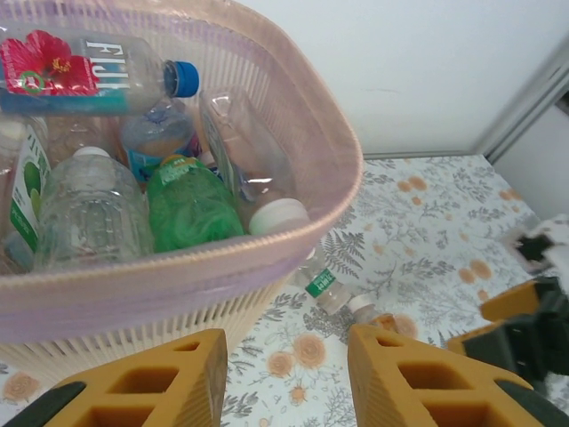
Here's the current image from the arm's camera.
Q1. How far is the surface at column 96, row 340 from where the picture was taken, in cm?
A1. about 17.7 centimetres

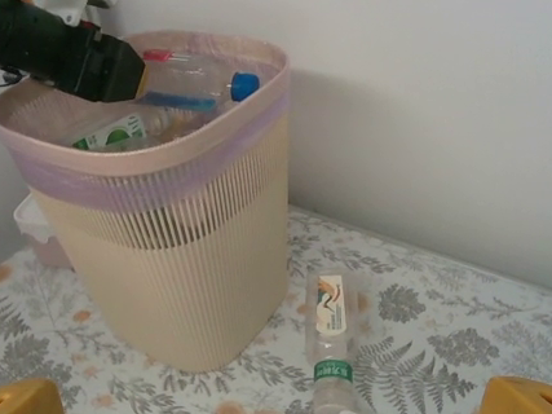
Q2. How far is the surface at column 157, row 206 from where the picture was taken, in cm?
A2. about 40.9 centimetres

